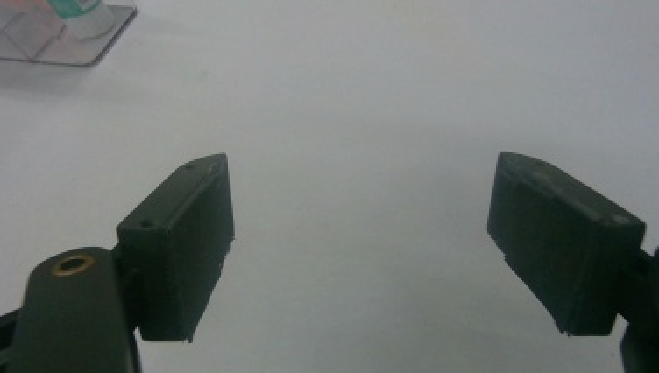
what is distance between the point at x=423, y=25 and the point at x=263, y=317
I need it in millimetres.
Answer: around 174 millimetres
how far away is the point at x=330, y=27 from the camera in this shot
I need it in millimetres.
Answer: around 219 millimetres
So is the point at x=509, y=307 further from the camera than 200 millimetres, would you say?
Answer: no
